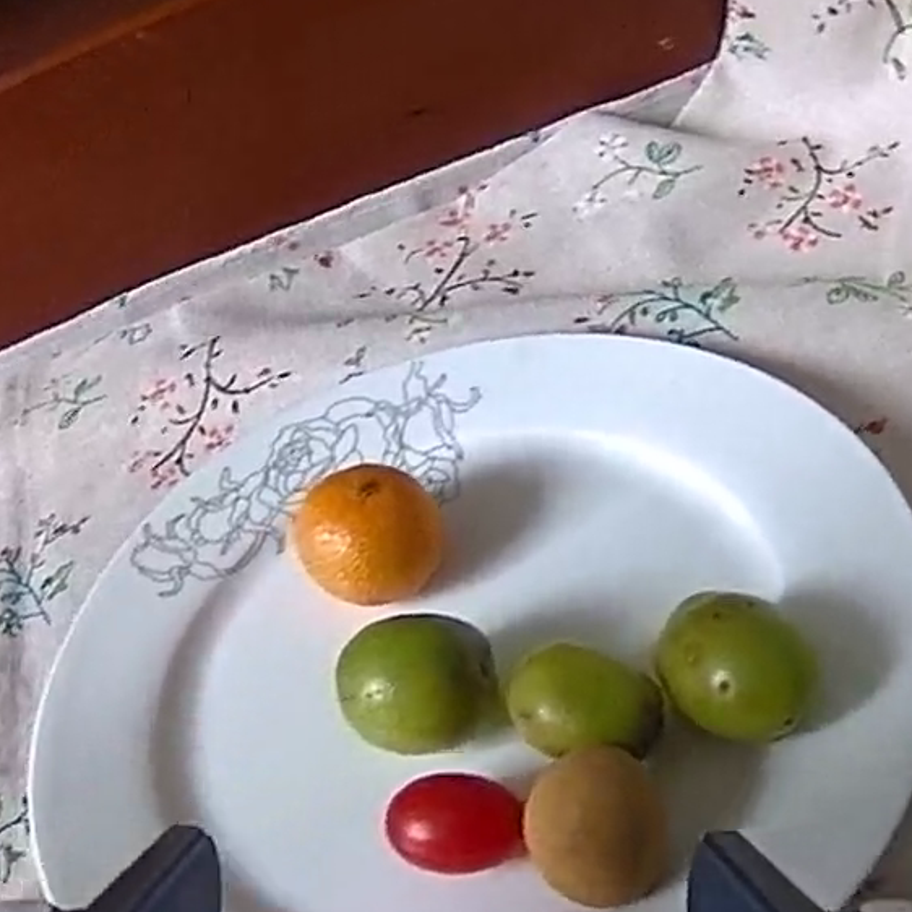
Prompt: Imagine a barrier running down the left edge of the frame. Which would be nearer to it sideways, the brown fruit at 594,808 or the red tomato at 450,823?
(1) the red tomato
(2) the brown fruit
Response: (1)

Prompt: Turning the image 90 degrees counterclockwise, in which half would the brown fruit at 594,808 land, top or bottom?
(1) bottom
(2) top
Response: (2)

